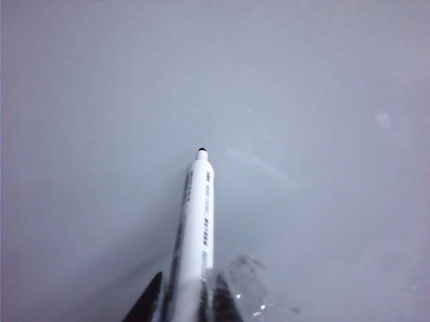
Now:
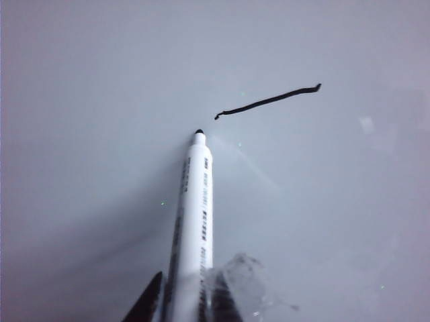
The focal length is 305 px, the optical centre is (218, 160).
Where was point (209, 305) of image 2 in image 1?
on the gripper
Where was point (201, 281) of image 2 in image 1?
moved
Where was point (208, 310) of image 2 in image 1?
on the gripper
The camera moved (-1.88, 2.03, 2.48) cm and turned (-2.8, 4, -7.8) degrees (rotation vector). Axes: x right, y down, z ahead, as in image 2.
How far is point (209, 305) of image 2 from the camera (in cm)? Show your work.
In image 1: it moves with the camera, so can't triangulate
Depth by eye ≈ 8.2 cm
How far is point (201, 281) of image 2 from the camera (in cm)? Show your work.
In image 1: it moved, so can't triangulate
Depth by eye ≈ 9.4 cm
